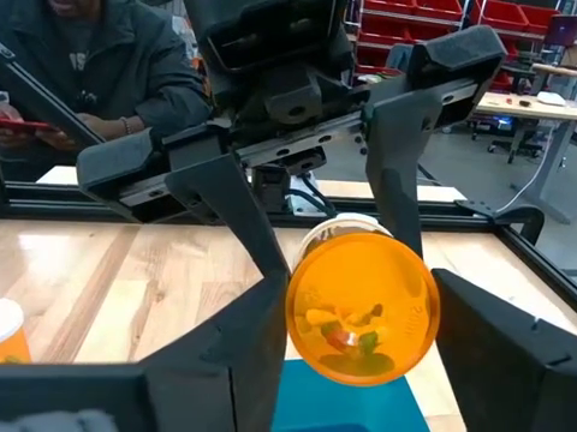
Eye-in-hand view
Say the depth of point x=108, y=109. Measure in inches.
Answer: roughly 39.1in
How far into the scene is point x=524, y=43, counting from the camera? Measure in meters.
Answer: roughly 3.631m
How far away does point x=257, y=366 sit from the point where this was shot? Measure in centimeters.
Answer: roughly 7.3cm
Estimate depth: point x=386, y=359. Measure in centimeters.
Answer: roughly 9.4cm
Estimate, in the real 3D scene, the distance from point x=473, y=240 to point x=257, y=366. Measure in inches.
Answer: roughly 22.9in
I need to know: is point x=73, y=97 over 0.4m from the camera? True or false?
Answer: true
